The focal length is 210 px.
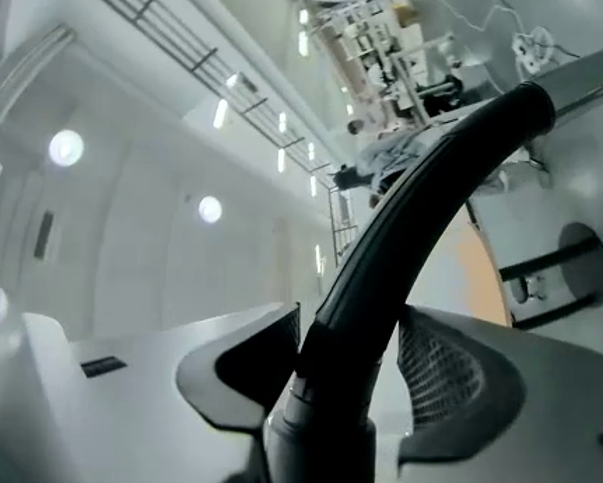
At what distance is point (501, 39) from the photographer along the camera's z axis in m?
0.621

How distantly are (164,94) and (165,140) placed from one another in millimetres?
1167

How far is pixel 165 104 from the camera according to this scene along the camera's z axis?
11.807 ft

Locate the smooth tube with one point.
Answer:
(375,304)

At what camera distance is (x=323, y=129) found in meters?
4.179

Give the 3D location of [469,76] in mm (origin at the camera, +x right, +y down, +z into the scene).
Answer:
(1448, -1443, 1132)

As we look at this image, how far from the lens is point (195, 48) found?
2477 mm

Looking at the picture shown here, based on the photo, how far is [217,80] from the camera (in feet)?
10.285

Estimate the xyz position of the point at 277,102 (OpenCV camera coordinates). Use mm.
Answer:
(-532, -2513, 3421)

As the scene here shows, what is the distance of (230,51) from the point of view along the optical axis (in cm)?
239.3

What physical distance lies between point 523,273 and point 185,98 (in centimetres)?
558.9

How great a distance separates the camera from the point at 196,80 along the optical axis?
311.3cm

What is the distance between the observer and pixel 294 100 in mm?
3422
